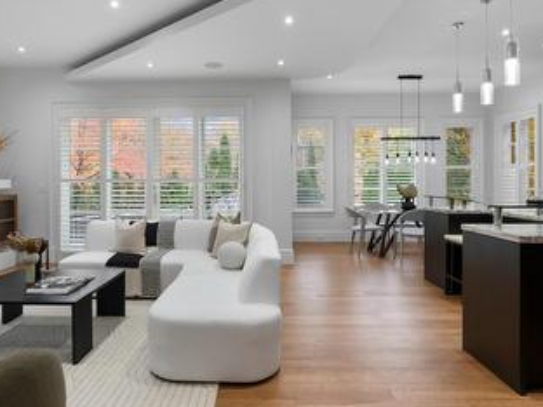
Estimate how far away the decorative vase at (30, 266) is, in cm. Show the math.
Edge pixels: (28, 252), (28, 285)
Physical size ≈ 26.1 cm
Apparent size = 285 - 252 = 33 px
Focal length ≈ 450 px
Depth = focal length · physical size / apparent size = 450 · 26.1 / 33 = 355.9 cm
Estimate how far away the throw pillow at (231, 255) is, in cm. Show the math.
Edge pixels: (217, 255), (246, 255)
Physical size ≈ 27.9 cm
Apparent size = 246 - 217 = 29 px
Depth = focal length · physical size / apparent size = 450 · 27.9 / 29 = 432.9 cm
